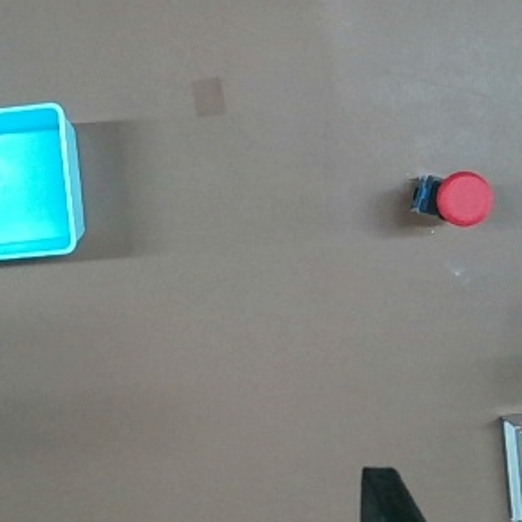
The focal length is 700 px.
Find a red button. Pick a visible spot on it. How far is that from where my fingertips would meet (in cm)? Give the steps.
Where the fingertips would meet: at (158, 487), depth: about 16.4 cm
Red button: at (463, 192), depth: about 48.8 cm
Ahead = object depth - fingertip depth = 48.8 - 16.4 = 32.4 cm
Right of the fingertips: about 19.2 cm
Down from the fingertips: about -8.3 cm
Straight-line distance = sqrt(ahead^2 + right^2 + down^2) = sqrt(32.4^2 + 19.2^2 + (-8.3)^2) = 38.6 cm
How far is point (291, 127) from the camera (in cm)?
56.4
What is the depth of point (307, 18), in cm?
55.9
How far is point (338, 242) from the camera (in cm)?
56.7
